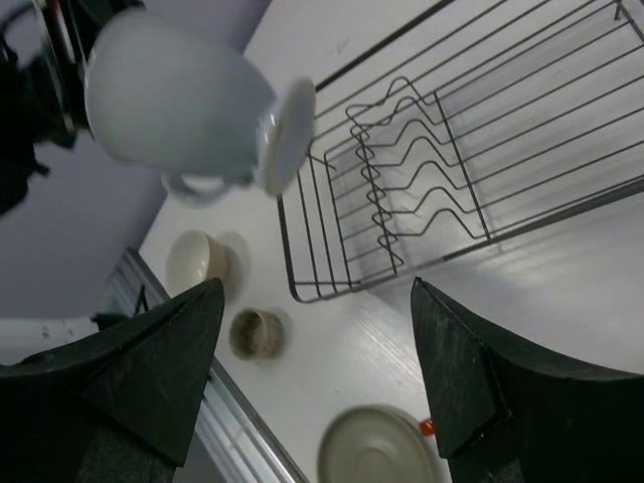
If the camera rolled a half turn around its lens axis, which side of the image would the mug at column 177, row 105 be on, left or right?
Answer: Right
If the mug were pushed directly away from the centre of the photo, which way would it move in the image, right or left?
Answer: Left
